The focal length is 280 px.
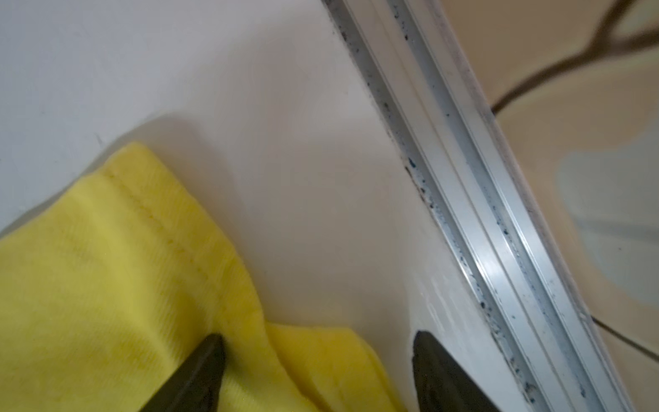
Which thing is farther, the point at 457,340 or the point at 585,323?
the point at 585,323

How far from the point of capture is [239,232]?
0.098 meters

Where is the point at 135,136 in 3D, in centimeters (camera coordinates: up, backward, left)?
(2.2, -9.0, 6.6)

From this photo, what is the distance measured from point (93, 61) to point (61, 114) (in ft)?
0.064

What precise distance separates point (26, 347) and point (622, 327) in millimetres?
260

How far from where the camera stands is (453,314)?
0.111 meters

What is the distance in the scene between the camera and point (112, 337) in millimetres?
92

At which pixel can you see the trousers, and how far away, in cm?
(101, 293), 9.1 cm

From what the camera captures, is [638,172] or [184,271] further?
[638,172]

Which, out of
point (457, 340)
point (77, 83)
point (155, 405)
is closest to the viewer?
point (155, 405)

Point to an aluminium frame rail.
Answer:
[472,204]

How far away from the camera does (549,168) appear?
0.141m

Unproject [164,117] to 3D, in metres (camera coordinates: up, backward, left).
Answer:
(0.028, -0.091, 0.056)

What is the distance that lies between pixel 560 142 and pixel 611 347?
0.394 feet

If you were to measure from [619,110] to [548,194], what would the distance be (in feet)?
0.161

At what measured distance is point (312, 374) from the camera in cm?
10.0

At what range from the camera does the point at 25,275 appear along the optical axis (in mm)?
85

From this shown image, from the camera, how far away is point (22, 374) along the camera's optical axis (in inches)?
3.52

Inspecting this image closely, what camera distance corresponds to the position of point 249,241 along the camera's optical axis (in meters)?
0.099
